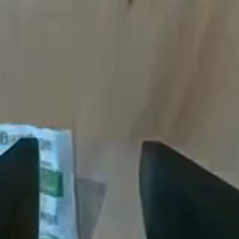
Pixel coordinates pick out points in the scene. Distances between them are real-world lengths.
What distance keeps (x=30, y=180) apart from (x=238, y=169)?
0.063 m

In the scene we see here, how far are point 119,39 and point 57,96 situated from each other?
20 millimetres

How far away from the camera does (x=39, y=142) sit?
0.415ft

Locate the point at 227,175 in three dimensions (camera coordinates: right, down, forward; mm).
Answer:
(26, 14, 132)

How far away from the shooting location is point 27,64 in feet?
0.395

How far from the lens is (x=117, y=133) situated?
0.417 feet

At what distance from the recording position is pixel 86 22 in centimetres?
11.8

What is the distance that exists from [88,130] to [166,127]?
0.019 meters

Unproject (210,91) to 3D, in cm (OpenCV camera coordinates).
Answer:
(2.1, -0.7, 12.5)

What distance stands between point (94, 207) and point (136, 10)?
0.052 metres

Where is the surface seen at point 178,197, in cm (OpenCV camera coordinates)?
(0.9, 1.3, 8.7)

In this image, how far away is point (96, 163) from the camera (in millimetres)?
129

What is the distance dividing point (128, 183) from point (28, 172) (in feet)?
0.154

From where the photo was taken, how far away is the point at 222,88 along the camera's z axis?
12.5cm

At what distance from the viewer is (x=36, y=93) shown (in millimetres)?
123

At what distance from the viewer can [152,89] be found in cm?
12.4

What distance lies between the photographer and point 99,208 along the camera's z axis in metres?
0.134
